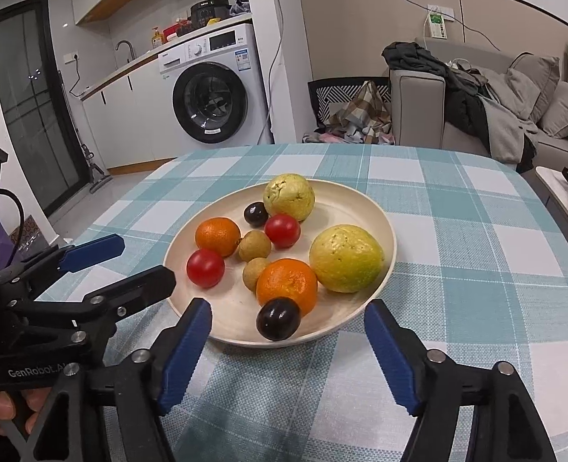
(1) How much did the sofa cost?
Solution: I can't tell the sofa's price from a photo.
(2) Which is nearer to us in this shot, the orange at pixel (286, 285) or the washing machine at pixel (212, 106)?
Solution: It looks like the orange is nearer.
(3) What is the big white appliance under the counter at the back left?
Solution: A washing machine
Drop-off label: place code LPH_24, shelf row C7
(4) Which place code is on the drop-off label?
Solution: LPH_24
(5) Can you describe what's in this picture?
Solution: A round cream plate of assorted fruit sits on a checked tablecloth between black gripper fingers, with a kitchen area and a sofa behind.
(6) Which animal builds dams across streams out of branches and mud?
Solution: The beaver
